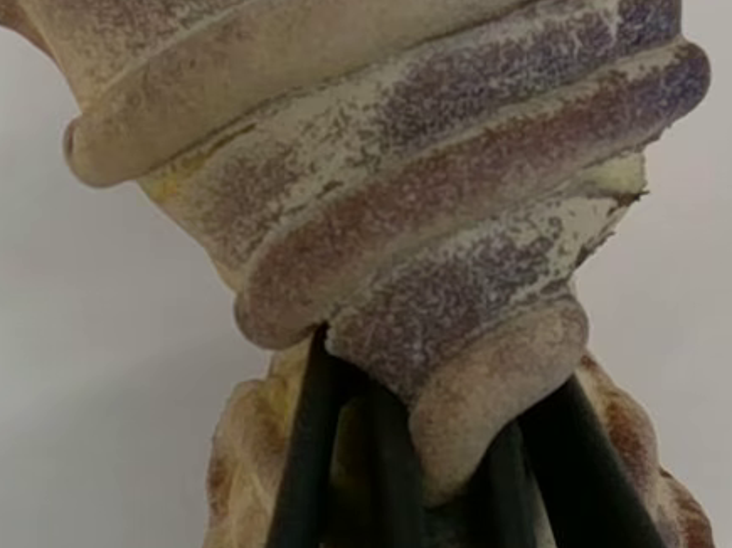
**Question:** Depth comparison between the long bread at x=357, y=22 and pixel x=46, y=303: which is farther?
**Answer:** Pixel x=46, y=303.

**Question:** Depth comparison between pixel x=456, y=278 and pixel x=721, y=142: which is farther?
**Answer:** Pixel x=721, y=142.

**Question:** Depth comparison between pixel x=517, y=313 and pixel x=202, y=293: which is farther?
**Answer:** Pixel x=202, y=293.

**Question:** Depth comparison between pixel x=63, y=110 and pixel x=729, y=535: which is farther?
**Answer:** Pixel x=729, y=535.

**Question:** What's the distance between pixel x=517, y=313 and pixel x=456, y=278? I need it in meters.
**Answer:** 0.007 m.

**Question:** Measure pixel x=63, y=110 to the long bread at x=357, y=22, straight line. I need it in meters.
**Answer:** 0.085 m.

